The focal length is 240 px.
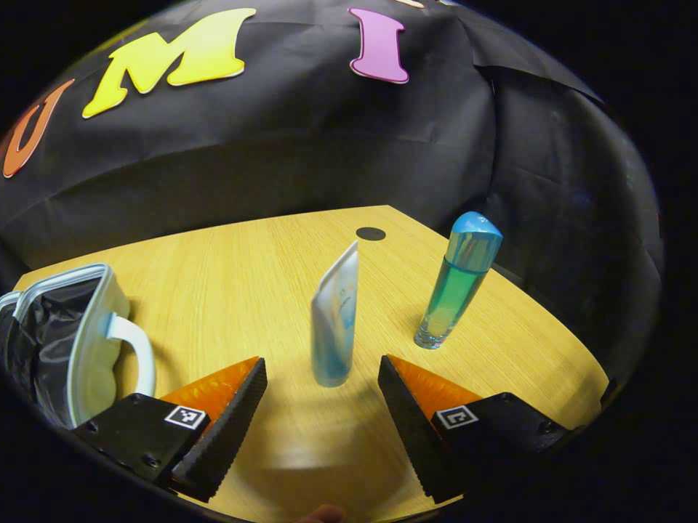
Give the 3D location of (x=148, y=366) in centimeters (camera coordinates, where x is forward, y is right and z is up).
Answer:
(10.6, -14.9, -9.1)

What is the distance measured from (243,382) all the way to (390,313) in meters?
0.183

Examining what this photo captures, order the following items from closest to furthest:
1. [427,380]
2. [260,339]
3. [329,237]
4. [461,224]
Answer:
1. [427,380]
2. [461,224]
3. [260,339]
4. [329,237]

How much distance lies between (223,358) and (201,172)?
1.159 ft

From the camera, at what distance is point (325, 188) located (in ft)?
1.521

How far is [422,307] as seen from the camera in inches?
10.32

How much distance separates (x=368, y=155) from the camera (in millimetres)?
454

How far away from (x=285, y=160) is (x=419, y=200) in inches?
14.42

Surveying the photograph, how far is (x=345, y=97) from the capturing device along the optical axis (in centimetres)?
35.0

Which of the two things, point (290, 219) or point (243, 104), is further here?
point (290, 219)

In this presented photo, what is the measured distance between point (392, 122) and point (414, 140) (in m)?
0.077

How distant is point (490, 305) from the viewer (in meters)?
0.269

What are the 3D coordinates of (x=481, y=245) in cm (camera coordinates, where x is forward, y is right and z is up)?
(13.2, 8.6, 1.2)

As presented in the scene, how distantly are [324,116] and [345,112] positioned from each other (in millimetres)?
48

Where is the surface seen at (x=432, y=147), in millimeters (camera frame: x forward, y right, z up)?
(499, 222, 330)

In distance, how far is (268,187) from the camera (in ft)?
1.332

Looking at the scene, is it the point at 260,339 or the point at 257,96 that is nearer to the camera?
the point at 260,339

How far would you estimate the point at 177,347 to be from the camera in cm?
16.8

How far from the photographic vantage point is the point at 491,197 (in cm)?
58.5

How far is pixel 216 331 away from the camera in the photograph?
197 mm

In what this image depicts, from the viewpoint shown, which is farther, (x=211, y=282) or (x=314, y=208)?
(x=314, y=208)

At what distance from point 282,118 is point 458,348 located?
0.477 m

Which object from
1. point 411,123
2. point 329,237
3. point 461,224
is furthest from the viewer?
point 411,123
